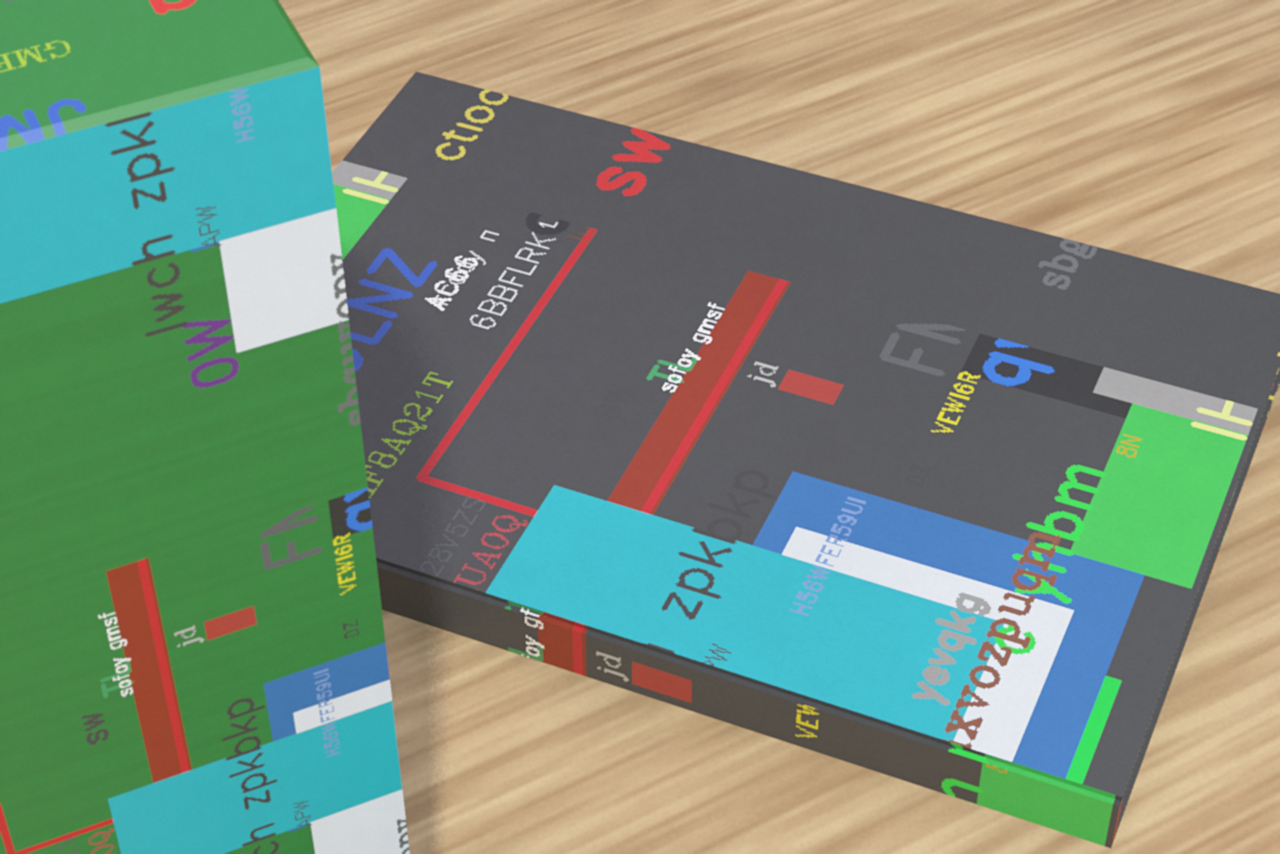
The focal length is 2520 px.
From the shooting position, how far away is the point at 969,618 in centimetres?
39.5

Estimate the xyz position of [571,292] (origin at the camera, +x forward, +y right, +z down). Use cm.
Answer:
(45.2, -1.2, -2.4)

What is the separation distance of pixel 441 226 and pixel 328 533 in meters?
0.197

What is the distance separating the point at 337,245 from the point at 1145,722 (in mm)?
180

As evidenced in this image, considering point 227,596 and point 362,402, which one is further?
point 362,402

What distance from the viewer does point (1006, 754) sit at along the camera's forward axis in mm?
376

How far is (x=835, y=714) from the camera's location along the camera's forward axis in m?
0.383

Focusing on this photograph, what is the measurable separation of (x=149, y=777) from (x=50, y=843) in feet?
0.044

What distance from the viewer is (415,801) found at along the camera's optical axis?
38.4cm

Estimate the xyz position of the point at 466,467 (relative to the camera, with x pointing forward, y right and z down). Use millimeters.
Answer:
(420, -29, 7)

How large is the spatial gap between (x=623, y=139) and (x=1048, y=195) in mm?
83

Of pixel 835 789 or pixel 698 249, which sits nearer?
pixel 835 789

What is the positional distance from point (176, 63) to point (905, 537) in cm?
20.1

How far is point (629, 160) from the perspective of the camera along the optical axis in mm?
479

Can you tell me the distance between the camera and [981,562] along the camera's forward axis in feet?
1.324

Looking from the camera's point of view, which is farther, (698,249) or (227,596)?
(698,249)

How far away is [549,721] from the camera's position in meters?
0.395

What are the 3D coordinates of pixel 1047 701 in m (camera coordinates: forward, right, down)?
(0.383, 0.062, 0.042)

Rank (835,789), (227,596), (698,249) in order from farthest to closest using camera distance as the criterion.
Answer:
(698,249)
(835,789)
(227,596)

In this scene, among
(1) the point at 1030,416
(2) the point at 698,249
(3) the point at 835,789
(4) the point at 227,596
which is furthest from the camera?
(2) the point at 698,249

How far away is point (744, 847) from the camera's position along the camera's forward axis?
0.377 metres

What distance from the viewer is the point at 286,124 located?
23.6 cm

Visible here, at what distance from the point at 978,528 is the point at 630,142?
0.385 ft
